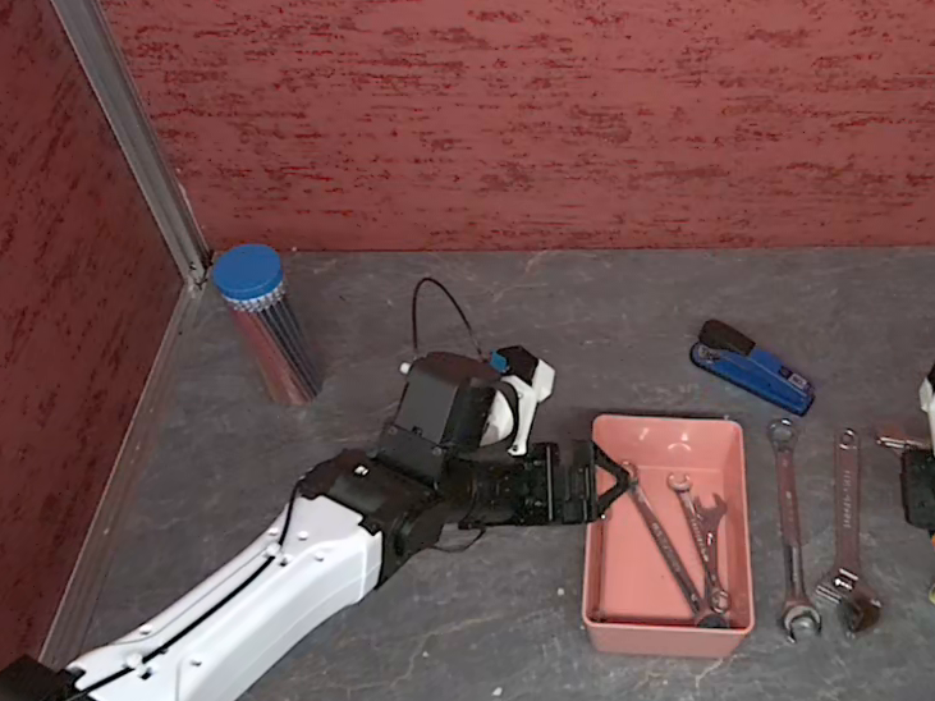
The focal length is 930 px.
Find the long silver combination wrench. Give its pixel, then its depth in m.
(793, 603), 0.950 m
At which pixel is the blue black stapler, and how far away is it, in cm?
(722, 349), 110.7 cm
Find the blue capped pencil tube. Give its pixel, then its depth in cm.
(252, 279), 93.5 cm
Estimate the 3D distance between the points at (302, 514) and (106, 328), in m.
0.637
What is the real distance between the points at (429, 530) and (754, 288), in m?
0.699
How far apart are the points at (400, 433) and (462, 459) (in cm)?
6.7
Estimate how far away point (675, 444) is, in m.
1.038
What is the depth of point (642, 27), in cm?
100.0
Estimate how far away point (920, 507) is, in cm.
79.3
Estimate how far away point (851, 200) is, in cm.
120.3
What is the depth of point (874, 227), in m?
1.233
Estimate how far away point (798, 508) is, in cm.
100.2
